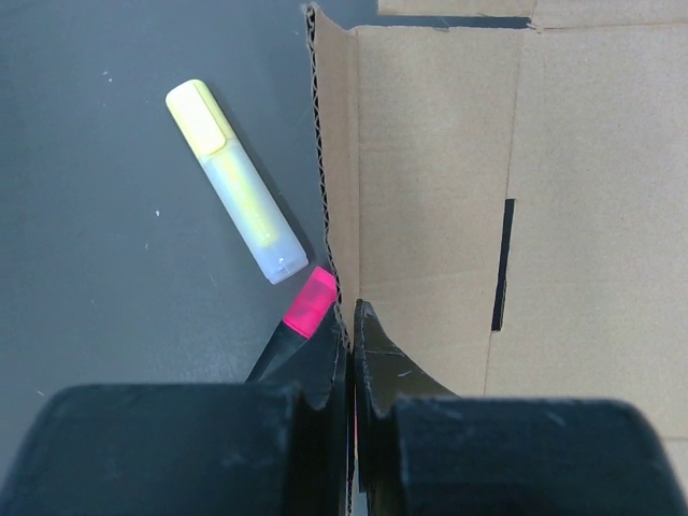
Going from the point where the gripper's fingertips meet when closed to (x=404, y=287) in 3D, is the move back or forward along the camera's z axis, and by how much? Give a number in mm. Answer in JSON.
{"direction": "forward", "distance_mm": 50}

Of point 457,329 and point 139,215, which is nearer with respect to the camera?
point 457,329

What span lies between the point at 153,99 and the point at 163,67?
2.0 cm

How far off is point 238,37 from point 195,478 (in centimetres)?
25.5

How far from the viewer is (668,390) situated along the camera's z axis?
20.0 cm

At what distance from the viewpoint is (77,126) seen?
234 mm

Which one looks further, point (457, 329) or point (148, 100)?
point (148, 100)

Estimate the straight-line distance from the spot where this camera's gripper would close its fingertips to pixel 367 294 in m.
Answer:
0.051

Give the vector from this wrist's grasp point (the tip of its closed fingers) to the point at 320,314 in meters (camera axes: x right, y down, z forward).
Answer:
(-0.015, 0.007, 0.052)

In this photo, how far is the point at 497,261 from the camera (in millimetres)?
199

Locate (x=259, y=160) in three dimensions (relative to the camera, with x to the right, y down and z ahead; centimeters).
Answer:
(-4.9, -5.3, 22.7)

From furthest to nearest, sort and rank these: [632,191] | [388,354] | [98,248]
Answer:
[98,248], [632,191], [388,354]

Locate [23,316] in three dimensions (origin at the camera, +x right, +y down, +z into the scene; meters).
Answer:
(-0.175, 0.031, 0.223)

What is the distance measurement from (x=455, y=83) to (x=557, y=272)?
0.102 m

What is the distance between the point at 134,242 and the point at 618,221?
0.245m

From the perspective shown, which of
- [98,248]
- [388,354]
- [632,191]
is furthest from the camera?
[98,248]

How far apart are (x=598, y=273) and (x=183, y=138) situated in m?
0.224

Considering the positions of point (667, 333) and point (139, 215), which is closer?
point (667, 333)

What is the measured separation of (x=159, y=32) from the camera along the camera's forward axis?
23.8 centimetres

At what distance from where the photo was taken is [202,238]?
22.4cm

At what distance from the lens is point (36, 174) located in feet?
0.760

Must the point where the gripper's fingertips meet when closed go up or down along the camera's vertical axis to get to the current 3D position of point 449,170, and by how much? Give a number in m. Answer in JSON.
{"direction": "up", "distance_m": 0.062}

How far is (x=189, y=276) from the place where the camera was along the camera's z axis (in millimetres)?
222

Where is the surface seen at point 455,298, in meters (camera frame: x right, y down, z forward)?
(0.050, 0.019, 0.198)

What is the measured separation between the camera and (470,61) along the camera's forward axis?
200 millimetres

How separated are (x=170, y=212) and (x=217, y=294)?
5.2 centimetres

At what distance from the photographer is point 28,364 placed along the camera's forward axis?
220 mm
